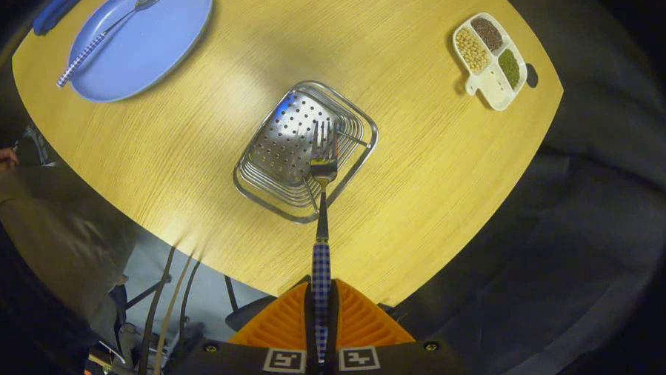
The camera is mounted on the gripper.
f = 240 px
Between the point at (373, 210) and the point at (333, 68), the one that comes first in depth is the point at (333, 68).
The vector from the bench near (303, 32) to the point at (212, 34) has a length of 10 cm.
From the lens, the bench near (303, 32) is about 21 cm away.
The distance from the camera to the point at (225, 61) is 20 cm.
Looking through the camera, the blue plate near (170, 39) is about 17 cm away.
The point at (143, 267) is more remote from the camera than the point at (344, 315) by 66 cm.
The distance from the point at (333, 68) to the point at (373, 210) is 20 cm.
